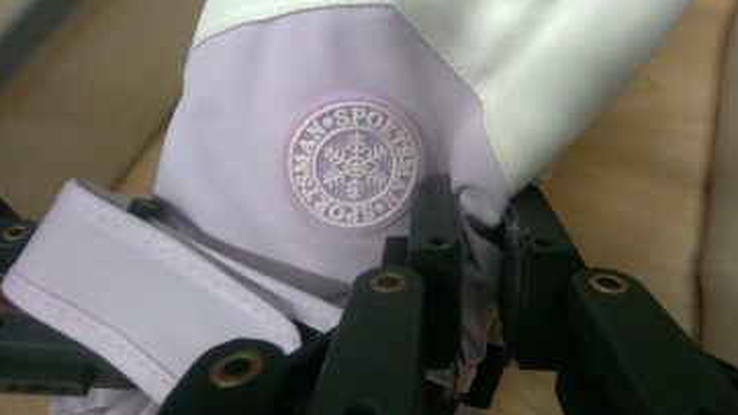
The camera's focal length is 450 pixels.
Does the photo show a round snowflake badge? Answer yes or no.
yes
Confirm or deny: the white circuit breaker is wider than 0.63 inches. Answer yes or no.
not in the image
